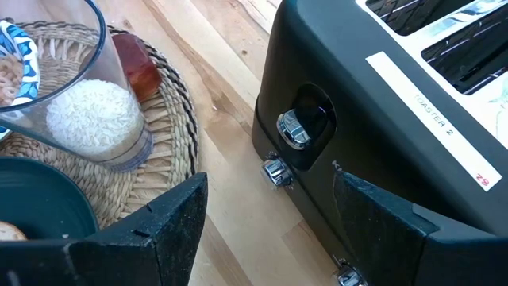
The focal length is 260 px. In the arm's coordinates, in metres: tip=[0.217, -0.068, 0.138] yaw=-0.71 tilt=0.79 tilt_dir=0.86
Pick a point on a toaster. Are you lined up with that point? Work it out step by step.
Toaster: at (379, 133)
Spot straight below the gripper: (264, 228)
Gap right in the picture ≈ 0.043 m
Gap up in the picture ≈ 0.020 m
Picture right, in the arm's axes = (cos(yaw), sin(yaw)) = (cos(-0.71), sin(-0.71)) = (0.758, -0.652)
Picture up, in the arm's axes = (-sin(yaw), cos(yaw)) = (0.652, 0.758)
Move = gap right × picture right + gap up × picture up = 0.043 × (0.758, -0.652) + 0.020 × (0.652, 0.758) = (0.046, -0.013) m
New position = tip + move = (0.217, -0.068) + (0.046, -0.013) = (0.263, -0.081) m
Length of the move = √(0.046² + (-0.013)²) = 0.048 m
Lined up (within 0.02 m)? 0.048 ≥ 0.02, so no
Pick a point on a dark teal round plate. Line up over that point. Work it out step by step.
Dark teal round plate: at (44, 206)
Spot straight below the gripper: (264, 228)
Gap right in the picture ≈ -0.198 m
Gap up in the picture ≈ 0.016 m
Picture right, in the arm's axes = (cos(yaw), sin(yaw)) = (cos(-0.71), sin(-0.71)) = (0.758, -0.652)
Picture up, in the arm's axes = (-sin(yaw), cos(yaw)) = (0.652, 0.758)
Move = gap right × picture right + gap up × picture up = -0.198 × (0.758, -0.652) + 0.016 × (0.652, 0.758) = (-0.140, 0.141) m
New position = tip + move = (0.217, -0.068) + (-0.140, 0.141) = (0.077, 0.073) m
Length of the move = √((-0.140)² + 0.141²) = 0.199 m
Lined up before moving (within 0.02 m)? 0.199 ≥ 0.02, so no
